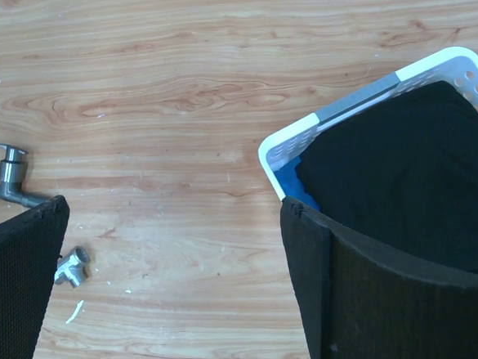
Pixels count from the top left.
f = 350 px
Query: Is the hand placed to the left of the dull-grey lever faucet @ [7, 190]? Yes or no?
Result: No
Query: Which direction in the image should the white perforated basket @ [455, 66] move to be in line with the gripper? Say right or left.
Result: Left
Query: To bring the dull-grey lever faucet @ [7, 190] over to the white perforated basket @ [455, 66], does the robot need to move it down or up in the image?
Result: Up
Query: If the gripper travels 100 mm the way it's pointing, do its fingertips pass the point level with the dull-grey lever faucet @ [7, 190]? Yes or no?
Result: No
